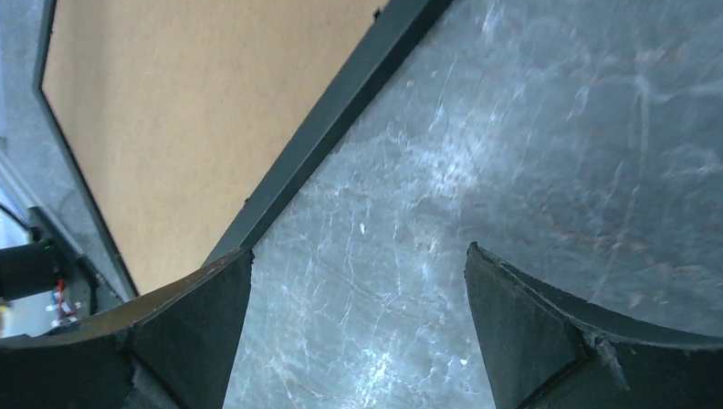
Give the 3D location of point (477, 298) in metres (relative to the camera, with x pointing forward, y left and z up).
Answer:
(0.131, -0.039, -0.031)

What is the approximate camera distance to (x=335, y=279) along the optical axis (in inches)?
8.69

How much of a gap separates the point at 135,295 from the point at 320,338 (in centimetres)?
23.4

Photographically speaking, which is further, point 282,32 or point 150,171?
point 150,171

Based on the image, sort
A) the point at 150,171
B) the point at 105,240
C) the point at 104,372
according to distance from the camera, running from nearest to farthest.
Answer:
1. the point at 104,372
2. the point at 150,171
3. the point at 105,240

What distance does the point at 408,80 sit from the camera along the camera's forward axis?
0.580 feet

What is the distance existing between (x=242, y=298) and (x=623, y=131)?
14.1cm

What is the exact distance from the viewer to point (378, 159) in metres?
0.192

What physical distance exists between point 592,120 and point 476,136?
4.2cm

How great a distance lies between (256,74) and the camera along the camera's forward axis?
22.4 centimetres

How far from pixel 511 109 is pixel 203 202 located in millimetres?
212

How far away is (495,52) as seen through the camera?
153mm

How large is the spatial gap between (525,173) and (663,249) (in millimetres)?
51

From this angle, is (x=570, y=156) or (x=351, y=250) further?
(x=351, y=250)

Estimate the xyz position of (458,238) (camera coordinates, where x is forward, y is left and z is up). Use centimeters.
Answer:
(17.3, -4.3, -1.5)

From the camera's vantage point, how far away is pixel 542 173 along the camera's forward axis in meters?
0.149

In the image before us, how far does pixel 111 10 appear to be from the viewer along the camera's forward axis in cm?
32.0

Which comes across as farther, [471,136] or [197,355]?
[471,136]

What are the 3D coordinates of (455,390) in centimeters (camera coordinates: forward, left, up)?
(18.5, -4.4, -8.8)

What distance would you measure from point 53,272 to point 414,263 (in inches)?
19.47

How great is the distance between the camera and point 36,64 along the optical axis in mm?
446

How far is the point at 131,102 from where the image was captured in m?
0.319

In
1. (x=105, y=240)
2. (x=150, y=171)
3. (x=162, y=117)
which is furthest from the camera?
(x=105, y=240)
